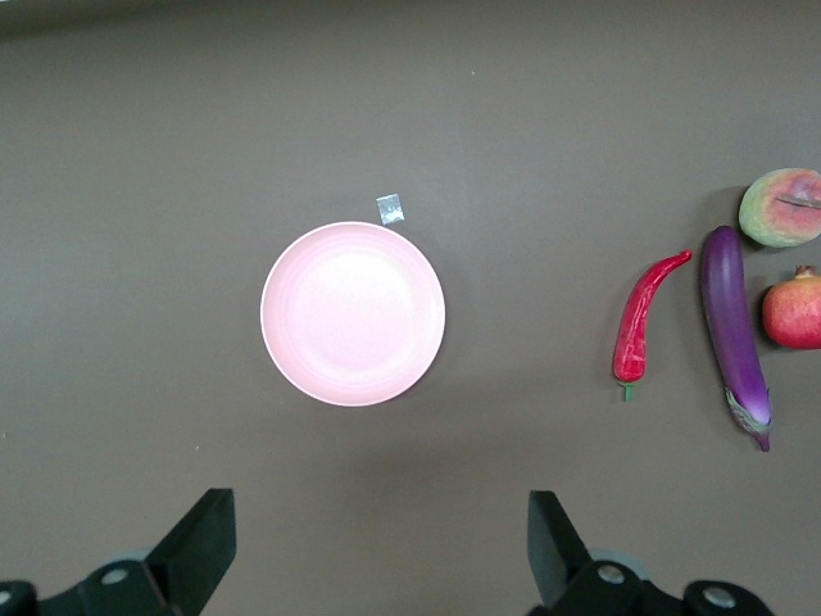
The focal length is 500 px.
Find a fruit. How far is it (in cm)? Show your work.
Pixel: (776, 223)
Edge pixels: (779, 170), (779, 247)
Span in the image = 247 - 170 = 77 px
True span ~ 7.9 cm
Depth = focal length * true span / span in the image = 500 * 7.9 / 77 = 51.3 cm
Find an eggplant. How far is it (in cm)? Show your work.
Pixel: (722, 291)
Edge pixels: (713, 230), (752, 435)
Span in the image = sqrt((752 - 713)**2 + (435 - 230)**2) = 209 px
True span ~ 23.3 cm
Depth = focal length * true span / span in the image = 500 * 23.3 / 209 = 55.7 cm
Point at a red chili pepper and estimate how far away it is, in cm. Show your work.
Pixel: (631, 345)
Edge pixels: (618, 379), (668, 257)
Span in the image = sqrt((668 - 618)**2 + (379 - 257)**2) = 132 px
True span ~ 14.4 cm
Depth = focal length * true span / span in the image = 500 * 14.4 / 132 = 54.5 cm
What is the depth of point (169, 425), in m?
0.57
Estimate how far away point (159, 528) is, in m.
0.58
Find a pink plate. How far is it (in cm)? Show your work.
Pixel: (352, 311)
Edge pixels: (352, 222), (352, 406)
Span in the image = 406 - 222 = 184 px
True span ~ 20.0 cm
Depth = focal length * true span / span in the image = 500 * 20.0 / 184 = 54.3 cm
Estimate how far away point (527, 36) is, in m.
0.53
